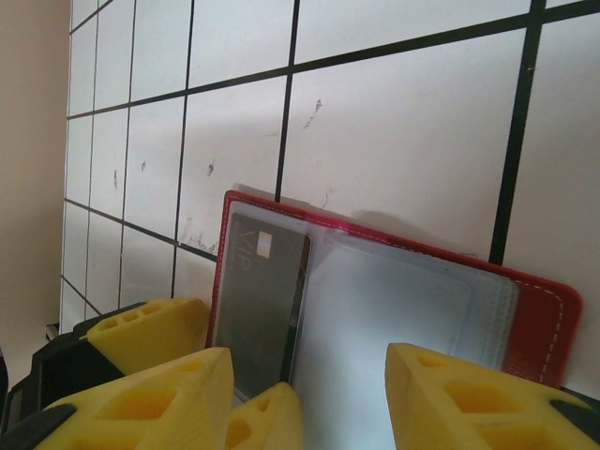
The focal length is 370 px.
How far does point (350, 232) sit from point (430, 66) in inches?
2.55

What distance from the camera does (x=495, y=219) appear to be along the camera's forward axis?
109 mm

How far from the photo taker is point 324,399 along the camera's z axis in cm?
14.9

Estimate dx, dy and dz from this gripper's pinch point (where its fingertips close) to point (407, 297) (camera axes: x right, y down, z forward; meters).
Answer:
(0.034, -0.011, 0.032)

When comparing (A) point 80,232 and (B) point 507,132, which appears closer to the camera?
(B) point 507,132

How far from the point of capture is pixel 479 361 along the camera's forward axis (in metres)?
0.110

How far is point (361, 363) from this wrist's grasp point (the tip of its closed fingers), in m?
0.051

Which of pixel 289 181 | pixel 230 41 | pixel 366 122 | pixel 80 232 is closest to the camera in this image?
pixel 366 122

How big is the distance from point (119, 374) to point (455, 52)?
0.215m

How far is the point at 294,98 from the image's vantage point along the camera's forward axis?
0.169 meters

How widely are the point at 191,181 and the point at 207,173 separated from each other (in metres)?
0.019

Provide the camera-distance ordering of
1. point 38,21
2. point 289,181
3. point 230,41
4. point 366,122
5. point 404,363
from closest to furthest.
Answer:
point 404,363 < point 366,122 < point 289,181 < point 230,41 < point 38,21

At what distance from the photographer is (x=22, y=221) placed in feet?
1.598

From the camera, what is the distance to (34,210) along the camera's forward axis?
0.492 metres

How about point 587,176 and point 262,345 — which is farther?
point 262,345

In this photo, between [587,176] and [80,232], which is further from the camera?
[80,232]

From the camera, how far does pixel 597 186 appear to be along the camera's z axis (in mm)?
92

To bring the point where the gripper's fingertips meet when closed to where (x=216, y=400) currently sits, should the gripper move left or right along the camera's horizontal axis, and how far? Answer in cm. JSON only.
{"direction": "left", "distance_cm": 2.0}

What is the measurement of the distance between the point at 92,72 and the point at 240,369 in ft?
1.171

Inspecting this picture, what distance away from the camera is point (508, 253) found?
0.107m

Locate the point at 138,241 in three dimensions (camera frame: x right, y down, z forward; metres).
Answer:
(-0.130, 0.010, 0.298)

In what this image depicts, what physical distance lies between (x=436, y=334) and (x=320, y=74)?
11.3 centimetres

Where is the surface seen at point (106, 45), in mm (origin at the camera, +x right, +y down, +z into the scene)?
(-185, -176, 351)

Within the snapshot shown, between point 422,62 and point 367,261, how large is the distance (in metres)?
0.071

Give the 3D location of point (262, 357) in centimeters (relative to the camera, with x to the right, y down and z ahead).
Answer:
(-1.8, 6.1, 17.6)

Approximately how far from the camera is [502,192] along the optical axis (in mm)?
108

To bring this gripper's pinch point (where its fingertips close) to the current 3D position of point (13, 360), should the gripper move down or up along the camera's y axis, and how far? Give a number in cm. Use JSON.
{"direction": "down", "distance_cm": 15.1}
